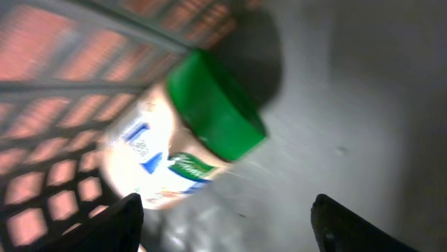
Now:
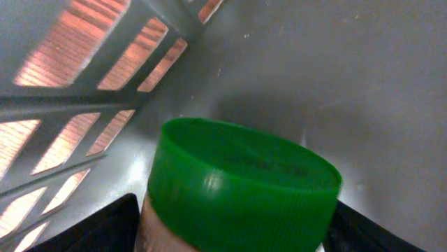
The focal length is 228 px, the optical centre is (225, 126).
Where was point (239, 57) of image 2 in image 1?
[268, 36]
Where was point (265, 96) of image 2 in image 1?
[281, 69]
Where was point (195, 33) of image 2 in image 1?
[240, 14]
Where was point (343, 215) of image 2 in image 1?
on the gripper
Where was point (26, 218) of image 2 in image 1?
[114, 114]
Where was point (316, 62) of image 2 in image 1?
[324, 50]
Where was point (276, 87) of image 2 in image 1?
[291, 63]
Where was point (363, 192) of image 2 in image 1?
[342, 157]
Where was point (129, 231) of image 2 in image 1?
on the gripper
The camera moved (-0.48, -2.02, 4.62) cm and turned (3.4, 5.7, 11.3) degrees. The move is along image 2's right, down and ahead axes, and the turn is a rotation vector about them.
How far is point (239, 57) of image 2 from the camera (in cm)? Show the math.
Same point in image 1: (268, 36)
Lens distortion: small
Without the rotation = (268, 36) rotated by (-3.4, -5.7, -11.3) degrees = (228, 48)
Parallax in x = 228 - 239 = -11 px
Pixels from centre = 228 - 225 = 3 px
Depth = (focal length · move right - pixels from centre · move ahead) / parallax = (228 · (-0.48) - 3 · 4.62) / (-11) = (-109.44 - 13.86) / (-11) = -123.3 / (-11) = 11.2 cm
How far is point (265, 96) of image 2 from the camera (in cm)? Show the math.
Same point in image 1: (281, 69)
Lens distortion: small
Without the rotation = (281, 69) rotated by (-3.4, -5.7, -11.3) degrees = (247, 77)
Parallax in y = 77 - 96 = -19 px
Pixels from centre = 77 - 126 = -49 px
Depth = (focal length · move down - pixels from centre · move ahead) / parallax = (228 · (-2.02) - (-49) · 4.62) / (-19) = (-460.56 - (-226.38)) / (-19) = -234.18 / (-19) = 12.3 cm
